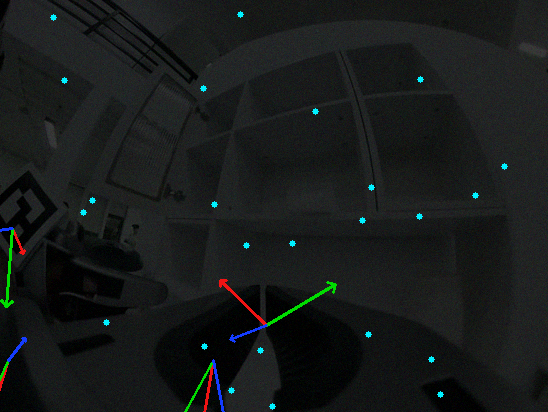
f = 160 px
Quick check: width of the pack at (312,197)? about 6.7 cm
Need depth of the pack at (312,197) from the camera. about 32.8 cm
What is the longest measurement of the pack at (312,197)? about 10.3 cm
